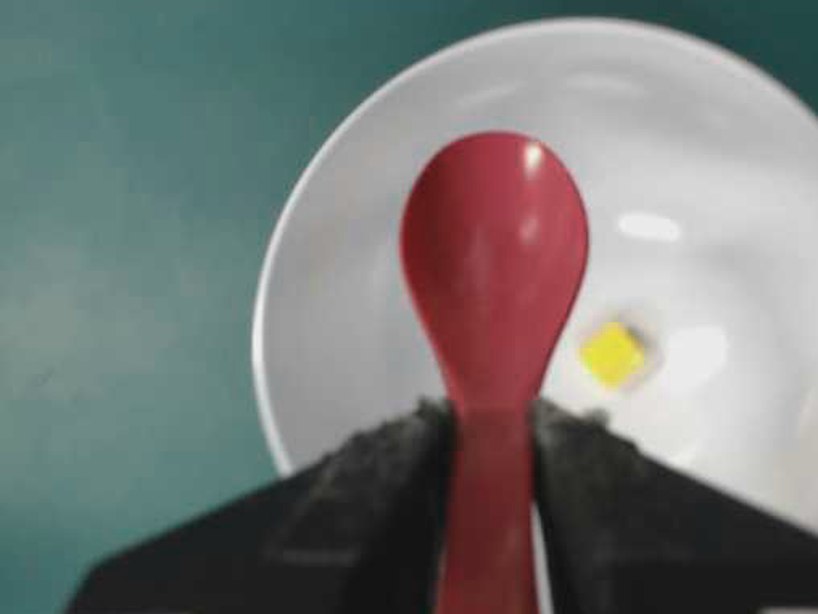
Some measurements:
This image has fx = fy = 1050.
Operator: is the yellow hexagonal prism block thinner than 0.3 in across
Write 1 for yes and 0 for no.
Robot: 0
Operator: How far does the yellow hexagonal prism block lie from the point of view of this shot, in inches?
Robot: 11.6
